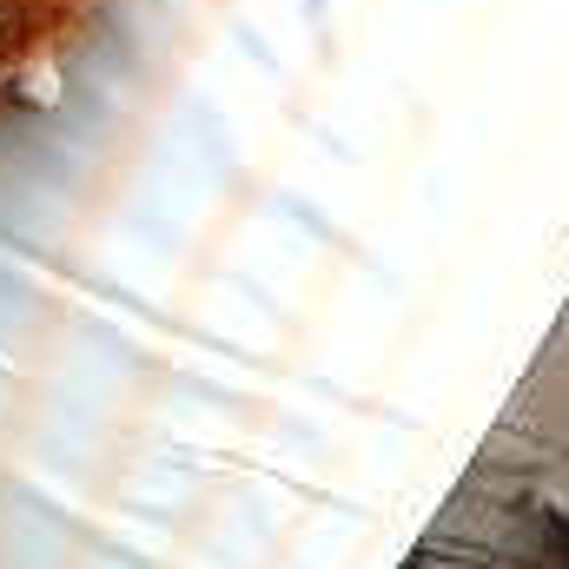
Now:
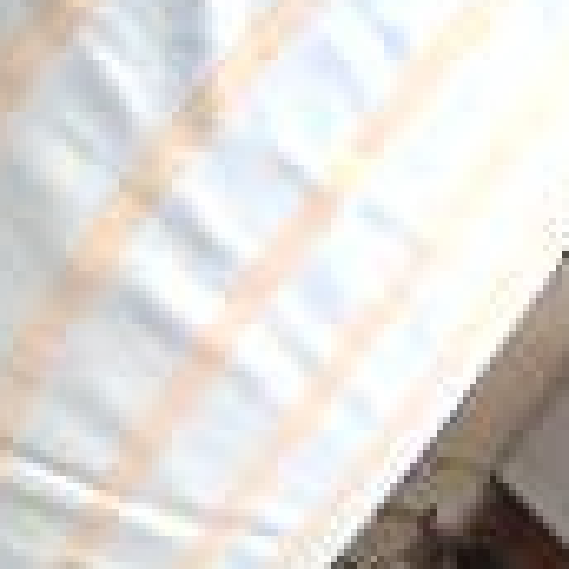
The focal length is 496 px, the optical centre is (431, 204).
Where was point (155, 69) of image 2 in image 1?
[294, 29]
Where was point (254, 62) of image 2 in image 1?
[364, 16]
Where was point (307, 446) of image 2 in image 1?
[437, 336]
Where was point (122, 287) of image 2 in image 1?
[282, 188]
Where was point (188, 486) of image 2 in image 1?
[339, 376]
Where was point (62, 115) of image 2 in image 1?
[233, 63]
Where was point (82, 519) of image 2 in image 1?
[245, 410]
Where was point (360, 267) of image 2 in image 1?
[465, 170]
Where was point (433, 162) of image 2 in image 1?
[510, 81]
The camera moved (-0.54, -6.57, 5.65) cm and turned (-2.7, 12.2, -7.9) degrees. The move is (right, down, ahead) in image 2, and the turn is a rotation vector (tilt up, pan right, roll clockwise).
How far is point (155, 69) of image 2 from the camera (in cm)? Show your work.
In image 1: (294, 29)
Lens distortion: too large to triangulate
Depth: about 16.2 cm
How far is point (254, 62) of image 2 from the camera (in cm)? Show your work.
In image 1: (364, 16)
Lens distortion: too large to triangulate
Depth: about 18.2 cm
